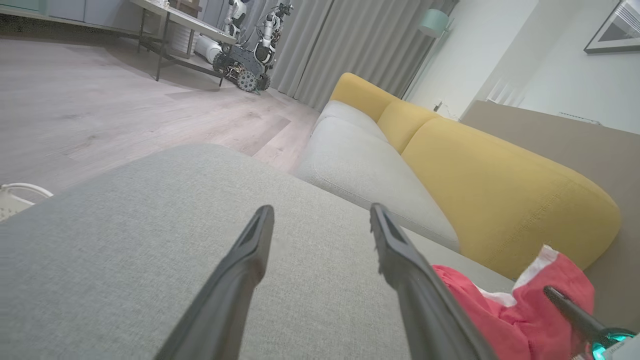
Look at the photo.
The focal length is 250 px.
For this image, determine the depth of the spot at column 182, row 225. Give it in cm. 28.5cm
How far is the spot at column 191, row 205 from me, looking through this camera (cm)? 31.9cm
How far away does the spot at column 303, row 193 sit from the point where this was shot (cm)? 47.6cm
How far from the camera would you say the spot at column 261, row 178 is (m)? 0.459m
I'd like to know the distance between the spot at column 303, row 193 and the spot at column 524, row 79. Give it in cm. 205.4cm
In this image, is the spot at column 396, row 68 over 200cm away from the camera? yes
